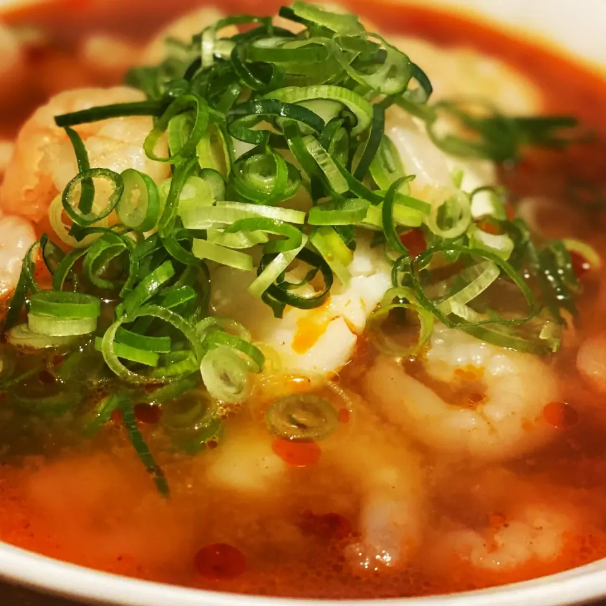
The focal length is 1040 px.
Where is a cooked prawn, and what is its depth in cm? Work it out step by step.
Location: (357, 468)
Opposite edges: (226, 441), (423, 515)
Size in pixels = sqrt((423 - 226)^2 + (515 - 441)^2) = 210 px
Actual size: about 3.7 cm
Distance = focal length * actual size / size in pixels = 1040 * 3.7 / 210 = 18.3 cm
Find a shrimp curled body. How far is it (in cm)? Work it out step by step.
Location: (476, 421)
Opposite edges: (364, 386), (555, 399)
Size in pixels = sqrt((555 - 364)^2 + (399 - 386)^2) = 191 px
Actual size: about 3.5 cm
Distance = focal length * actual size / size in pixels = 1040 * 3.5 / 191 = 19.1 cm
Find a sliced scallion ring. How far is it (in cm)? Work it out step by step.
Location: (302, 418)
Opposite edges: (265, 416), (338, 418)
Size in pixels = sqrt((338 - 265)^2 + (418 - 416)^2) = 73 px
Actual size: about 1.3 cm
Distance = focal length * actual size / size in pixels = 1040 * 1.3 / 73 = 18.5 cm
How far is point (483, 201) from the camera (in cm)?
22.2
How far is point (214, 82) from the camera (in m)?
0.201
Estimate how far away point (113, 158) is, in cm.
19.5
